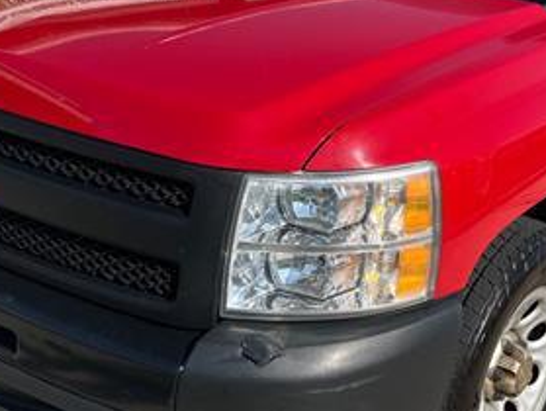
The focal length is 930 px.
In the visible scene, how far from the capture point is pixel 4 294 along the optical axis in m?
2.23

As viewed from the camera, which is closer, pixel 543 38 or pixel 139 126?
pixel 139 126

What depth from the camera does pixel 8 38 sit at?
234 centimetres

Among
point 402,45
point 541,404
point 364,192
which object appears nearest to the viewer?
point 364,192

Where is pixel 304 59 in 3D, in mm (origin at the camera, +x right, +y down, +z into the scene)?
(72, -341, 2166)

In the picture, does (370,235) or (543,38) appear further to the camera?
(543,38)

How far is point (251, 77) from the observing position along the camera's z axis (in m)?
2.08

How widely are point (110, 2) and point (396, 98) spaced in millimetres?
940

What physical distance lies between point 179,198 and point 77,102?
0.32 m

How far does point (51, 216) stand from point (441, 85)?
918 mm

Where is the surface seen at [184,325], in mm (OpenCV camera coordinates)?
(-177, 245, 2008)

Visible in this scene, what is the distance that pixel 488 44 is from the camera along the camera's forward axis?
7.76ft

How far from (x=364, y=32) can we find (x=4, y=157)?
0.91 m

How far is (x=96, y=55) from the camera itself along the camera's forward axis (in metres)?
2.19

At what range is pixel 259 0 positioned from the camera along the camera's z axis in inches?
103

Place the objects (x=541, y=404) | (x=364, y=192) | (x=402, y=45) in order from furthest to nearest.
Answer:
(x=541, y=404), (x=402, y=45), (x=364, y=192)

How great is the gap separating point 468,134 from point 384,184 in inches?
11.3

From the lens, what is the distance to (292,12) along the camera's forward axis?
251 cm

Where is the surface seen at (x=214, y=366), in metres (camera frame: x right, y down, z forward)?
(-0.11, 0.32, 1.93)

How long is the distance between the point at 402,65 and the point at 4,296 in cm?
104

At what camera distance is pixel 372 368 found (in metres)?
1.96

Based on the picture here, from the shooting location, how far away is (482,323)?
2252 mm
